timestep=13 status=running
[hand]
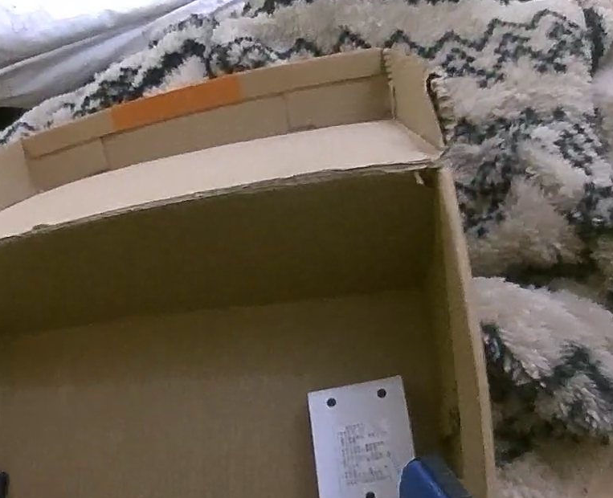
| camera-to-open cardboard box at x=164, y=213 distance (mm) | 179 |
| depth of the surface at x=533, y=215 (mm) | 225 |
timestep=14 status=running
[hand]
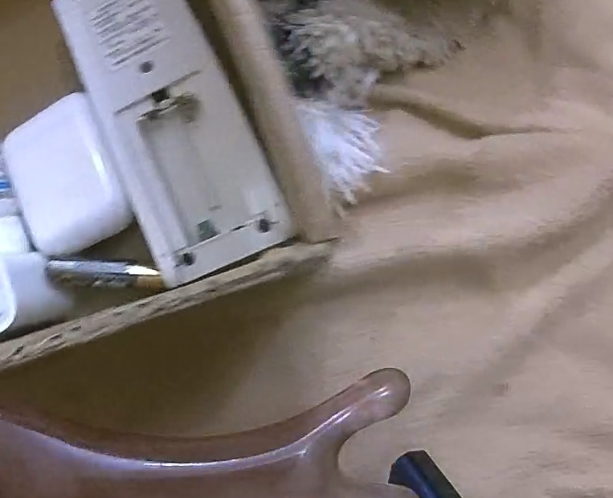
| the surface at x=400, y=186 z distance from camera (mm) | 157 |
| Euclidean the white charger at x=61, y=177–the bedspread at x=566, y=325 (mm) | 170 |
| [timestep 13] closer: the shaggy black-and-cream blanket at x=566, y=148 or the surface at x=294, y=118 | shaggy black-and-cream blanket at x=566, y=148 |
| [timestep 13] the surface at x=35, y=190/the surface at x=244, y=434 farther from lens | surface at x=35, y=190 |
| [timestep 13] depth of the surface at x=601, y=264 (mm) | 207 |
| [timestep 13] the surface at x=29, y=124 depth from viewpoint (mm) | 414 |
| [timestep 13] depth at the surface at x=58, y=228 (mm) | 180 |
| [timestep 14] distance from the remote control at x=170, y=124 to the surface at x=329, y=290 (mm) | 72 |
